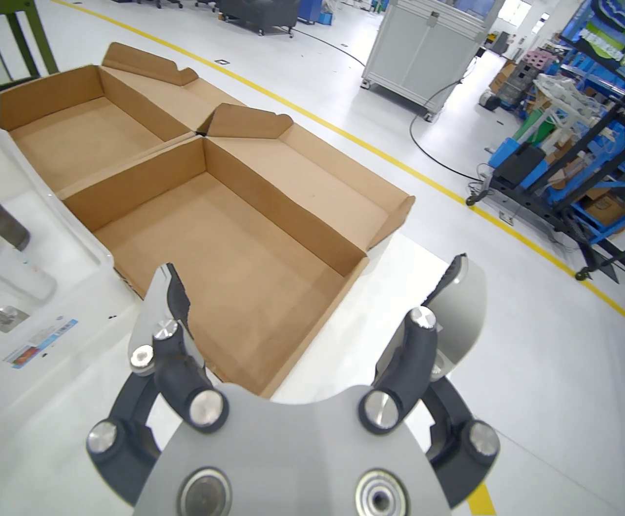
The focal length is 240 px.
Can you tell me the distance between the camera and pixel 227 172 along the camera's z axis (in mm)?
393

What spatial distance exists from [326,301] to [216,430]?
0.953 ft

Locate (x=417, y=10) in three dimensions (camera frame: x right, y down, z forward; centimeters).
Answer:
(102.2, -216.0, 193.8)

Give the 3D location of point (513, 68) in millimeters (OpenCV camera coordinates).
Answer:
(2930, -2534, 2942)

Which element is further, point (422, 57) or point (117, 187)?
point (422, 57)

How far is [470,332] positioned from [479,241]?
67.38 inches

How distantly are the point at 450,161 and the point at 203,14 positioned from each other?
383.5 centimetres

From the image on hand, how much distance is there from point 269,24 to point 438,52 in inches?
90.85

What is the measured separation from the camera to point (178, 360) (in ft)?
0.241

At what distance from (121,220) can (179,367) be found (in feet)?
1.175

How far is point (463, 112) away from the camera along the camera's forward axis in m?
2.823

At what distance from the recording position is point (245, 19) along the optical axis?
9.517ft

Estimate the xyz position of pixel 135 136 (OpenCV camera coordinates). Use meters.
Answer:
(-0.326, -0.216, 0.434)

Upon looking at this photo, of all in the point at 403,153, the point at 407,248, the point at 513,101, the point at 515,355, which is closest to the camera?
the point at 407,248

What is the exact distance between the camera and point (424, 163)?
6.053 feet

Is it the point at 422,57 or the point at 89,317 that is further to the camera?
the point at 422,57

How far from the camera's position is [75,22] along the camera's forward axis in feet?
7.006

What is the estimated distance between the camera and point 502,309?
1.166m

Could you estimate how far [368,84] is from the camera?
8.533 ft

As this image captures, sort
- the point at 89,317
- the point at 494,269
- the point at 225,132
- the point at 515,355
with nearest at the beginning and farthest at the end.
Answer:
the point at 89,317 → the point at 225,132 → the point at 515,355 → the point at 494,269

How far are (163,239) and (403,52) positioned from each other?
111.82 inches

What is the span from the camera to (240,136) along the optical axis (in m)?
0.432

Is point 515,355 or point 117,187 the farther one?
point 515,355
